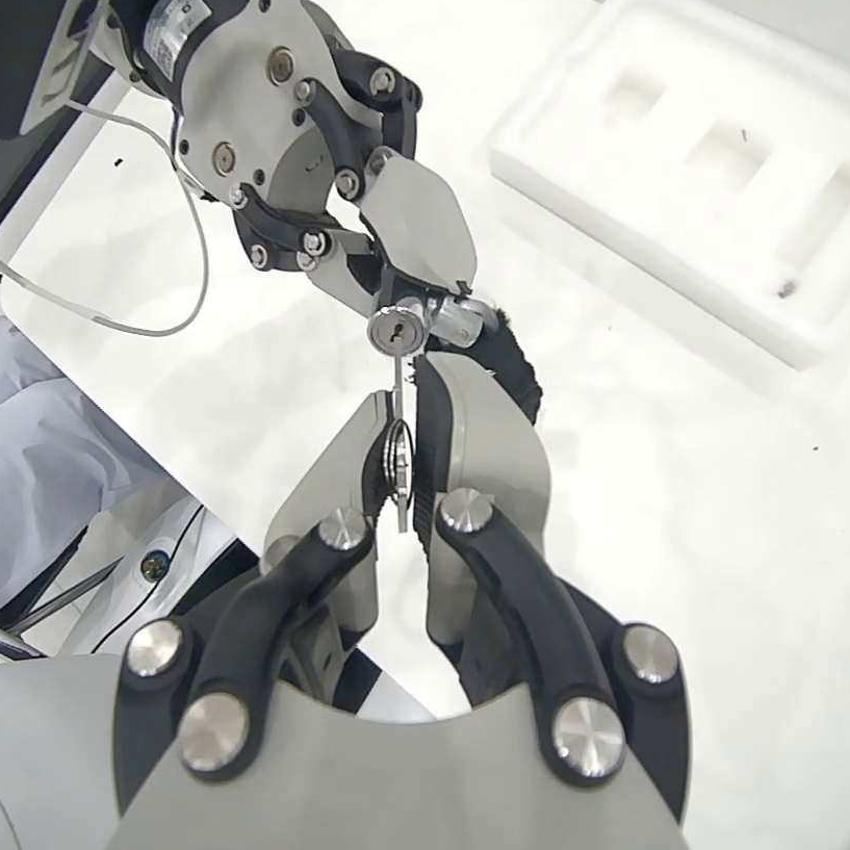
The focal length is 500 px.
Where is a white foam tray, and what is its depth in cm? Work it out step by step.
Position in the image: (749, 172)
Opposite edges: (653, 274), (798, 46)
Size in the image = √((798 - 653)² + (274 - 46)²) = 270 px
True size ≈ 20.7 cm
Depth = focal length · true size / size in the image = 500 · 20.7 / 270 = 38.3 cm
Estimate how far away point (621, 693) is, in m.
0.066
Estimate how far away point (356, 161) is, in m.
0.159
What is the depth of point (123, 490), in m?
0.691
